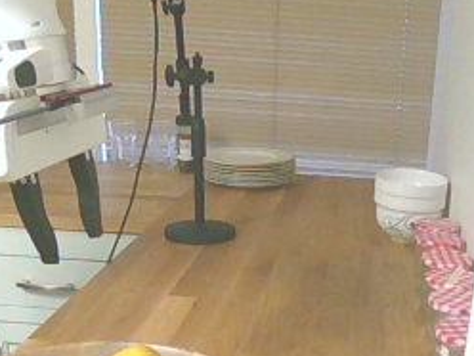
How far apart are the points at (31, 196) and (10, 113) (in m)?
0.087
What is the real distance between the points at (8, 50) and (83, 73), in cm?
13.8
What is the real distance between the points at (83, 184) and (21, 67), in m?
0.170
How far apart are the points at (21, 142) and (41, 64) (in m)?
0.078
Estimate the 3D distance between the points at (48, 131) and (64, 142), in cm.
2.6
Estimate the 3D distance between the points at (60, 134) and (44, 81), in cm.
6.7
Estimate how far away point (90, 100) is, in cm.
83.9
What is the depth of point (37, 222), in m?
0.763
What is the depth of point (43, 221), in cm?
76.0
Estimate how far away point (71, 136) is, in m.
0.800
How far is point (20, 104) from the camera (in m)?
0.709
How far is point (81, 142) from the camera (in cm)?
81.7
